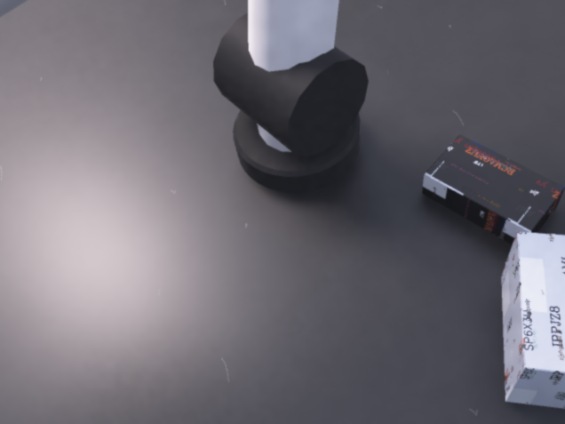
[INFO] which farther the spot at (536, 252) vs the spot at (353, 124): spot at (353, 124)
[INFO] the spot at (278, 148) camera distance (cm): 63.6
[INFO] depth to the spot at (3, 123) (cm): 75.9
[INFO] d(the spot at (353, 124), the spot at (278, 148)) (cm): 8.3
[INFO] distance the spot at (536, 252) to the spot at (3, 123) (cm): 61.9
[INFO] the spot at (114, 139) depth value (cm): 72.3
